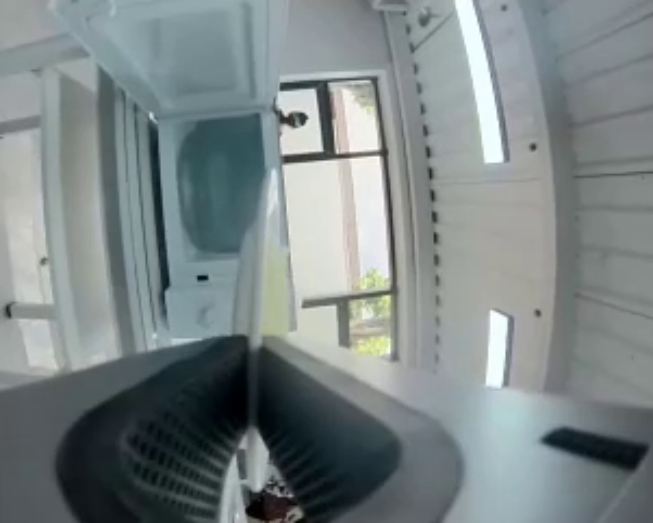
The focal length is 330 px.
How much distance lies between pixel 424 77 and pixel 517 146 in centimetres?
139.9

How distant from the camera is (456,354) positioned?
3.385 metres

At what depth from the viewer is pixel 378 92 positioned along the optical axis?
3.320 metres

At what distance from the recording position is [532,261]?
2.203m

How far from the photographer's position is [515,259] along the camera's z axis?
93.56 inches

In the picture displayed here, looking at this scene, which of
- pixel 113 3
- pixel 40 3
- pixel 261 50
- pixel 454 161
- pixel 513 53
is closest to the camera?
pixel 113 3

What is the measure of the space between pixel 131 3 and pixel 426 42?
3.354m

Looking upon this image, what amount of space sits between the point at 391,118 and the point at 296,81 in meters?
1.084

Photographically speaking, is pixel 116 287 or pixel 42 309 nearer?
pixel 116 287

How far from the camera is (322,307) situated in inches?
142.73

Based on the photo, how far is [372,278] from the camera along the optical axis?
3735 millimetres

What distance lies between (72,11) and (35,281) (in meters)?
1.233

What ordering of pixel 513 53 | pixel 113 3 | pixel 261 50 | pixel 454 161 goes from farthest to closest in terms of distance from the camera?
pixel 454 161
pixel 513 53
pixel 261 50
pixel 113 3

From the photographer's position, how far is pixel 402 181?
3386mm

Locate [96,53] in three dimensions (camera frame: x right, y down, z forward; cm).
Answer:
(-24.1, -21.7, 24.3)

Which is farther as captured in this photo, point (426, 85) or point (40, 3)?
point (426, 85)

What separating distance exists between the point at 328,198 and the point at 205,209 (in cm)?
298.1

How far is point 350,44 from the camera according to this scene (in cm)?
301.2

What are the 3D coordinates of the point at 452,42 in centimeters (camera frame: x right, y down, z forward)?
(116.3, -176.4, 237.6)

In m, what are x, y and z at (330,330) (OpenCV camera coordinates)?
(0.056, 0.761, 3.699)

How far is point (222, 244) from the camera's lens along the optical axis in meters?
0.567

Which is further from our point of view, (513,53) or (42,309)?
(513,53)

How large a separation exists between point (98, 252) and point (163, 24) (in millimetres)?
549
